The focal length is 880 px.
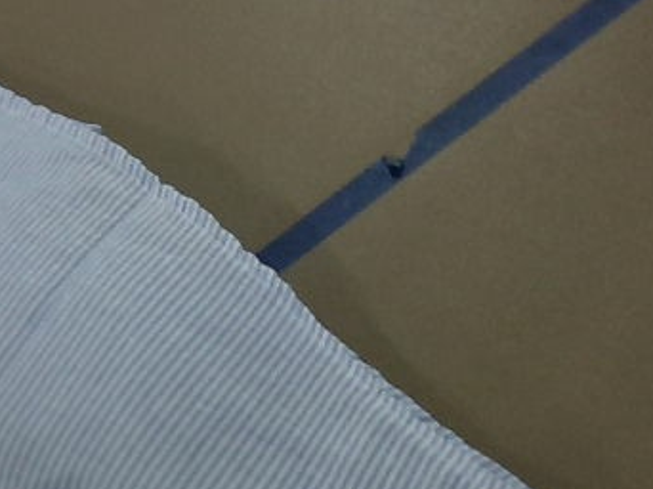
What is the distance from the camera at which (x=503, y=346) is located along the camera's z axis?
0.221 meters

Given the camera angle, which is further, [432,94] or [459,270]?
[432,94]

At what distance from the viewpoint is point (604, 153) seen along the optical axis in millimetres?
233

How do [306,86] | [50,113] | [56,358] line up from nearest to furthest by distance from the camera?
1. [56,358]
2. [306,86]
3. [50,113]

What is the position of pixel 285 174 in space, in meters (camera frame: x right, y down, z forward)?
(-0.012, -0.020, 0.257)

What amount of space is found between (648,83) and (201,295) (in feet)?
0.435

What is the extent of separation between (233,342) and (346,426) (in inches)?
1.48

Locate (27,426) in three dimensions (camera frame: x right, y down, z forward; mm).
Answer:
(-78, 48, 229)

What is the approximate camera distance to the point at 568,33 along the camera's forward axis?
0.252 meters

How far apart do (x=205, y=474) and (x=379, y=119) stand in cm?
11.0

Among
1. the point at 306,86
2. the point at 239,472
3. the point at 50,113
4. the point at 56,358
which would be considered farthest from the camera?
the point at 50,113

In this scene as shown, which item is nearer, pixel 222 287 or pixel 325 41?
pixel 222 287

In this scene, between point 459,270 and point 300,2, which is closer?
point 459,270

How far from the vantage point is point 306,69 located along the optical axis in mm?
269

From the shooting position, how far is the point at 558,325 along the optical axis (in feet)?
0.719

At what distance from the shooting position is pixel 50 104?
0.299m

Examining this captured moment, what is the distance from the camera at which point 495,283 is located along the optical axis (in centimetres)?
22.6

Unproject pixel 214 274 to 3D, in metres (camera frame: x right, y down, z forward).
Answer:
(-0.030, 0.008, 0.240)

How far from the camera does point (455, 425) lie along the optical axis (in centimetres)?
21.9

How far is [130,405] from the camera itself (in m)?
0.225

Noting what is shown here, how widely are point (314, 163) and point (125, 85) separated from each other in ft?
0.256

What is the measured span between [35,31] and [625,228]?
0.212 m

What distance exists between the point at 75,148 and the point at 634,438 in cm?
18.2
